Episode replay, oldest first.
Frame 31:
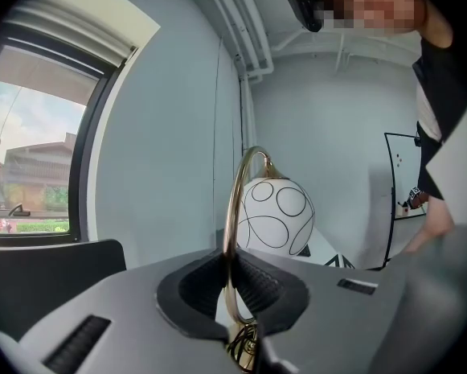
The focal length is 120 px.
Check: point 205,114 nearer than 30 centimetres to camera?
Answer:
No
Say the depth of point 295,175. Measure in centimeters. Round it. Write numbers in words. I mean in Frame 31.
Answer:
One hundred thirty-three centimetres
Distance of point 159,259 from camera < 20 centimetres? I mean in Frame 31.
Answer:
No
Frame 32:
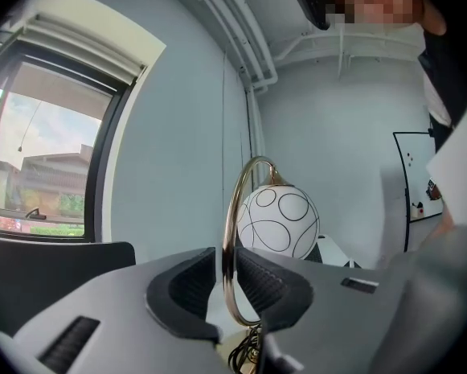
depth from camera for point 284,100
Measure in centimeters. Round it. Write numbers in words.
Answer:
One hundred forty-five centimetres
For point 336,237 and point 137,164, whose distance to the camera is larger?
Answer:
Point 336,237
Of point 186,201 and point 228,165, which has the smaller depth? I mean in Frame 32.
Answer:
Point 186,201
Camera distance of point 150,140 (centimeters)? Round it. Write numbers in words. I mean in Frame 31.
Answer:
Thirty centimetres
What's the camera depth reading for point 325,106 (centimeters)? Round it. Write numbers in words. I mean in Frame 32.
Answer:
One hundred twenty-three centimetres
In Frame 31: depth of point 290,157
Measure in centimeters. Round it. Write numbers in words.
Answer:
One hundred thirty-five centimetres
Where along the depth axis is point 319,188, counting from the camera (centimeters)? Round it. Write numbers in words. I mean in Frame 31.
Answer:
One hundred twenty-five centimetres
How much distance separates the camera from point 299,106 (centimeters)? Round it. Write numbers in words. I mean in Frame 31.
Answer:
One hundred thirty-two centimetres
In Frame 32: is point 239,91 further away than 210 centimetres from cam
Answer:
No
